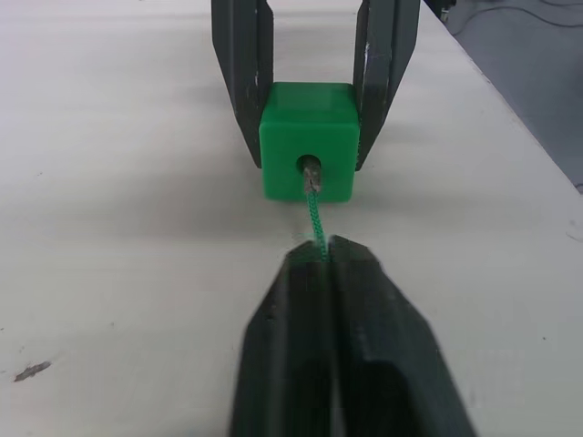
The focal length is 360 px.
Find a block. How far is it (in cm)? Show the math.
Pixel: (308, 118)
Edge pixels: (259, 141), (357, 142)
Apparent span = sqrt((357 - 259)^2 + (142 - 141)^2) = 98 px
True span ≈ 2.8 cm
Distance from the camera = focal length * true span / apparent span = 360 * 2.8 / 98 = 10.3 cm
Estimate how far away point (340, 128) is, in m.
0.101
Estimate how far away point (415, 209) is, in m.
0.120
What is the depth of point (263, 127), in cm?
10.1
